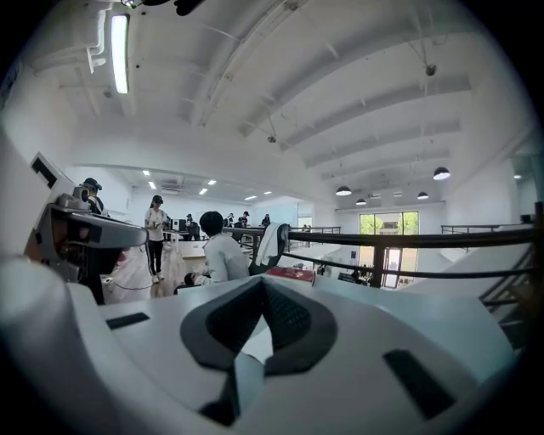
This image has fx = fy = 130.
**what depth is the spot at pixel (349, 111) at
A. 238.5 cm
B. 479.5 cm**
A

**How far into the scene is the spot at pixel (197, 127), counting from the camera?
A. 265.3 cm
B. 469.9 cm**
A

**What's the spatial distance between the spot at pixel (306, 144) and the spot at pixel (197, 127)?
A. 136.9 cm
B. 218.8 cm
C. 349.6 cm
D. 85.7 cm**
C

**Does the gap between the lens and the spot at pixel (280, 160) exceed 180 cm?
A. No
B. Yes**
B

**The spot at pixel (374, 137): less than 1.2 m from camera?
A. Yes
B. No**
B

